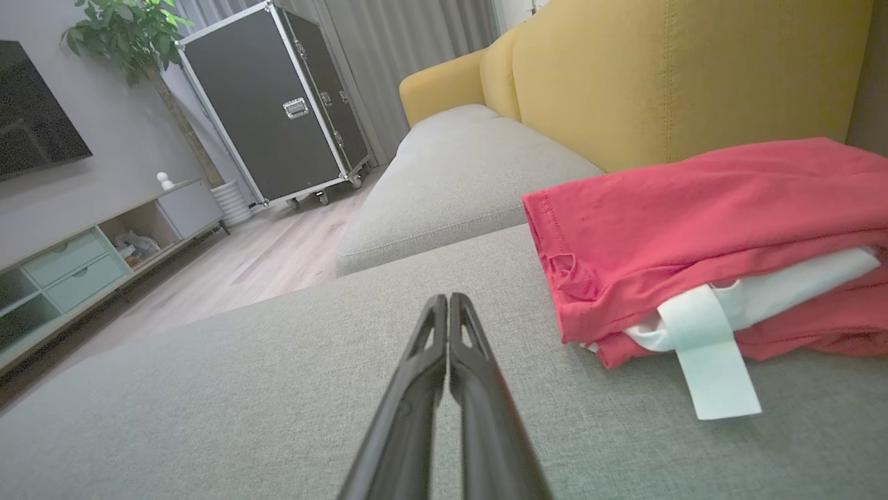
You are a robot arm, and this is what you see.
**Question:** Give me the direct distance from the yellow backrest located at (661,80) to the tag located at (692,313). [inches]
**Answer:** I get 18.2 in.

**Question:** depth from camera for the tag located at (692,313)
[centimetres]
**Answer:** I'd estimate 16.3 cm.

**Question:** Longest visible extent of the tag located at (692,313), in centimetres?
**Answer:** 5.9 cm, roughly.

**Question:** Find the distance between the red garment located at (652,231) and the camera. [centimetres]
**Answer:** 21.4 cm, roughly.

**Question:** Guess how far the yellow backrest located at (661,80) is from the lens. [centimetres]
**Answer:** The yellow backrest located at (661,80) sits about 46.8 cm away.

